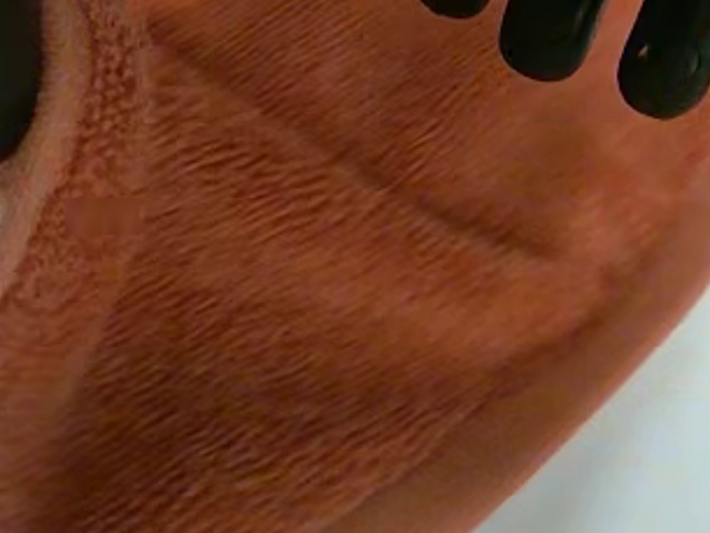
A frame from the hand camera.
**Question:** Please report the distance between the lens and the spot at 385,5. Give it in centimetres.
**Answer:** 19.2 centimetres.

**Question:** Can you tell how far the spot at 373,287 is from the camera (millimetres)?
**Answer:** I'd estimate 166 millimetres.

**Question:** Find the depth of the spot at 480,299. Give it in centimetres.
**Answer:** The depth is 17.2 centimetres.

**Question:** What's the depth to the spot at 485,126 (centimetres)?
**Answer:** The camera is 18.9 centimetres from the spot at 485,126.

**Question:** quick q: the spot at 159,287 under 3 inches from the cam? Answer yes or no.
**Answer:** no

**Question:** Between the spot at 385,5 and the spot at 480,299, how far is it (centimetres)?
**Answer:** Just about 6.7 centimetres.

